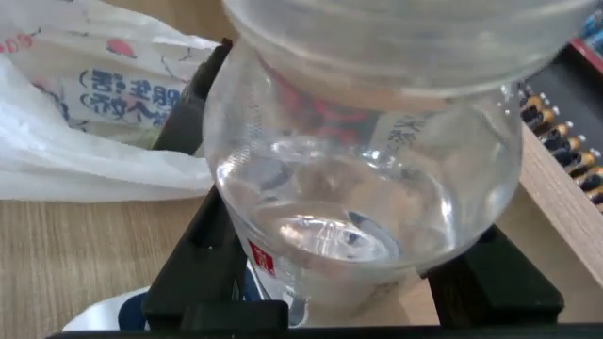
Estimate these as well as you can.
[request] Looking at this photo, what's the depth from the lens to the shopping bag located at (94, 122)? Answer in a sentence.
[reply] From the lens, the shopping bag located at (94, 122) is about 29.4 centimetres away.
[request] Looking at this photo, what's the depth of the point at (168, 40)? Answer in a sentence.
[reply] From the lens, the point at (168, 40) is about 37.1 centimetres away.
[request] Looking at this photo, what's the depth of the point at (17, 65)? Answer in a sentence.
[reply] From the lens, the point at (17, 65) is about 26.8 centimetres away.
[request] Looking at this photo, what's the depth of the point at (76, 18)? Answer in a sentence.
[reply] From the lens, the point at (76, 18) is about 29.7 centimetres away.
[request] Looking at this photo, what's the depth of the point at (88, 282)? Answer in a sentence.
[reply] From the lens, the point at (88, 282) is about 22.2 centimetres away.
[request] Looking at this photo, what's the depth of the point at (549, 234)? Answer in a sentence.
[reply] From the lens, the point at (549, 234) is about 22.0 centimetres away.
